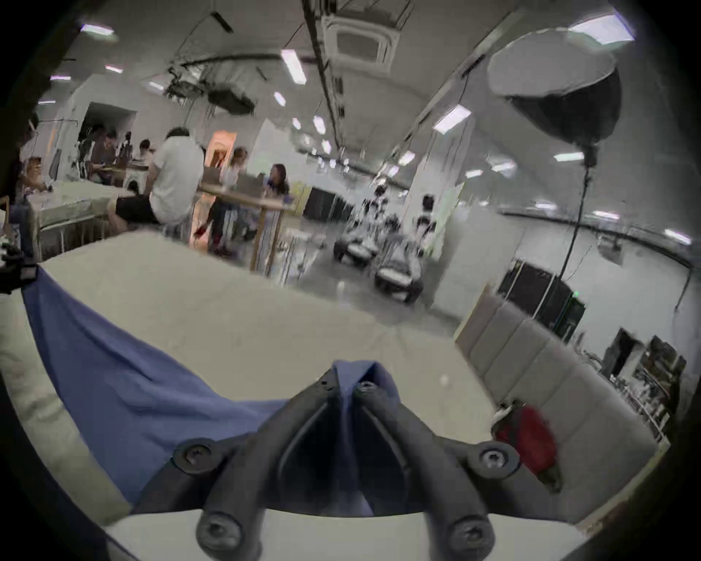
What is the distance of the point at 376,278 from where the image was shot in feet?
9.772

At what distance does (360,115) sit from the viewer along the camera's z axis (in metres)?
6.032

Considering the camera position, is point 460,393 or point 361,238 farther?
point 361,238

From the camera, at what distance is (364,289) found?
2.868 m

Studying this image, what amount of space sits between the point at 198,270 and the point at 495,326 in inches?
53.35

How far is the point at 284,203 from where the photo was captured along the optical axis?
6.778ft

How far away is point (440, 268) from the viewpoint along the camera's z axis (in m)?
3.073

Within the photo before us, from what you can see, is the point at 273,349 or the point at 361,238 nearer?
the point at 273,349

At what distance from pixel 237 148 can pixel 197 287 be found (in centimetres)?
242.6

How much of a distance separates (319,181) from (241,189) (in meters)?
6.438

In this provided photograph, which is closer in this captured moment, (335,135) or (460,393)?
(460,393)

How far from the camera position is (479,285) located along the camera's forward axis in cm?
278.8

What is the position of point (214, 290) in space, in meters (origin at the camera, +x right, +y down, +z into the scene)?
(-0.519, 0.036, 0.687)

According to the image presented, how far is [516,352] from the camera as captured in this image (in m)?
0.617

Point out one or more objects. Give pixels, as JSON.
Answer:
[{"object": "cloth", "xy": [113, 379]}]

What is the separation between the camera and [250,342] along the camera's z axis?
545 mm

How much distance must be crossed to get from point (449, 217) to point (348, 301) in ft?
8.220

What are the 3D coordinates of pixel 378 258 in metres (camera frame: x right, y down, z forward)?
(0.527, -0.409, 3.824)
